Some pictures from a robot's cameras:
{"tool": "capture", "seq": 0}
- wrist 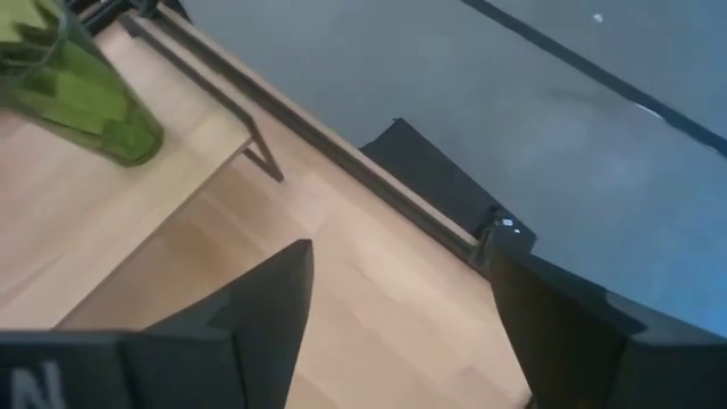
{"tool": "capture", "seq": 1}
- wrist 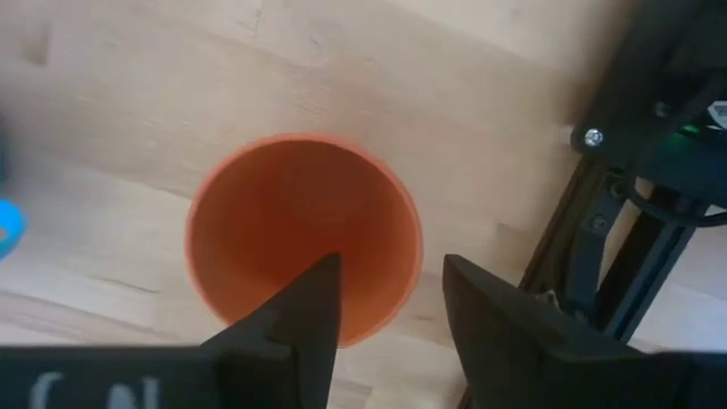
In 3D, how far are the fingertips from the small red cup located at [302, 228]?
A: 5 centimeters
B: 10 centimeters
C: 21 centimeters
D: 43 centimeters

B

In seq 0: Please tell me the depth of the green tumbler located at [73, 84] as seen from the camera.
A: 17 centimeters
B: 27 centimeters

B

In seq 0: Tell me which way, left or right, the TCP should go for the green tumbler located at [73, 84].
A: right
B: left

B

